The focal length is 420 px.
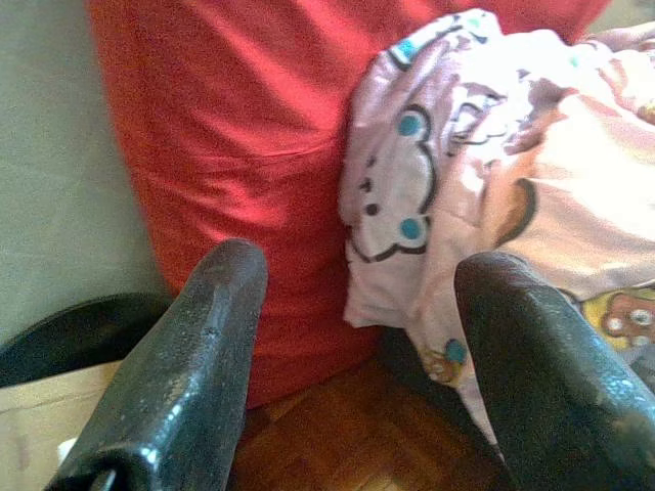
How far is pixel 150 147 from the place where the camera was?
43.6cm

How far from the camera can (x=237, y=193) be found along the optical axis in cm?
49.8

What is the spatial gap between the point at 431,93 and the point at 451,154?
0.274 feet

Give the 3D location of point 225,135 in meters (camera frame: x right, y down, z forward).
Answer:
(-0.107, -0.114, 0.439)

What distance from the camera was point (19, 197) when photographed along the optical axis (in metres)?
0.496

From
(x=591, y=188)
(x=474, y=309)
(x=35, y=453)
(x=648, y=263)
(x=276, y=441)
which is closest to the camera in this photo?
(x=474, y=309)

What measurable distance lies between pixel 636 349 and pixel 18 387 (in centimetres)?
68.5

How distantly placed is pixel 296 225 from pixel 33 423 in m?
0.423

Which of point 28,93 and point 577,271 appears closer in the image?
point 577,271

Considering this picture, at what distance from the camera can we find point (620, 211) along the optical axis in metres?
0.351

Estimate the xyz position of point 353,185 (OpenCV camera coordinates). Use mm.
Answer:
(37, -82, 588)

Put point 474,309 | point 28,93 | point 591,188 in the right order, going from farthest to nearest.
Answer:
point 28,93, point 591,188, point 474,309

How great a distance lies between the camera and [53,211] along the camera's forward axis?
1.724 feet

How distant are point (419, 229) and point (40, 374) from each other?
536mm

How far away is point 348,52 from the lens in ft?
1.554

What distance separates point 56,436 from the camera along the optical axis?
0.548 meters

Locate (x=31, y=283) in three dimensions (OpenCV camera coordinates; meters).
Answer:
(-0.393, 0.054, 0.551)

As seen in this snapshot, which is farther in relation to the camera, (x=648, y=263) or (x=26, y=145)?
(x=26, y=145)

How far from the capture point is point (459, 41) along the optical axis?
53.2 centimetres

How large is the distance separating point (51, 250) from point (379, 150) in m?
0.450

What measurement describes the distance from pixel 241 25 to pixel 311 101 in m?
0.130

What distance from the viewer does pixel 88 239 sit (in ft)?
1.872

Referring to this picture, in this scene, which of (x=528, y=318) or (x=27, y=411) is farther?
(x=27, y=411)
